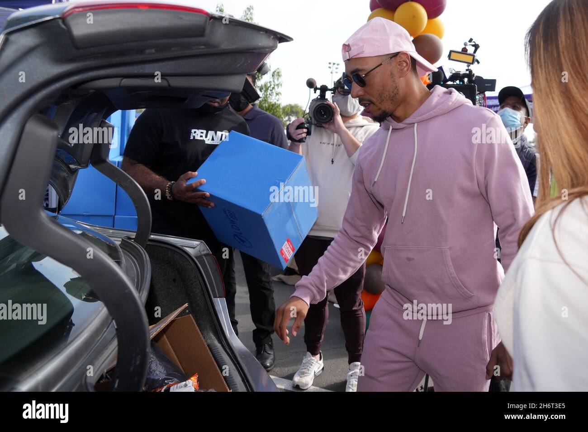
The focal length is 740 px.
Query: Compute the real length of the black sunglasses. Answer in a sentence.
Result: In the real world, the longest dimension of the black sunglasses is about 0.16 m.
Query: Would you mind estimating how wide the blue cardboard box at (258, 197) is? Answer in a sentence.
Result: In reality, the blue cardboard box at (258, 197) is 0.33 m wide.
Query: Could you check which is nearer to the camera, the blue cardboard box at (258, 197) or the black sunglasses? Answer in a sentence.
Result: Weighing the blue cardboard box at (258, 197) against the black sunglasses for camera distance, the nearer is the black sunglasses.
